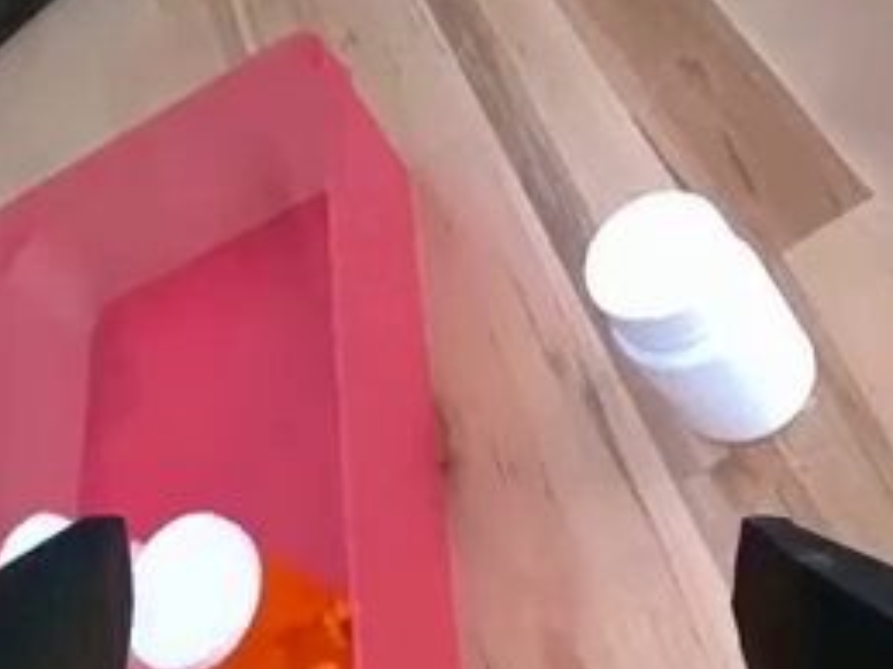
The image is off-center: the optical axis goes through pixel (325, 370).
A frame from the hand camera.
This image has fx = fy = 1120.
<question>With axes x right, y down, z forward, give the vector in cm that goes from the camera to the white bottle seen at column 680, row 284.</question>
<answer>(7.9, -2.0, 26.1)</answer>
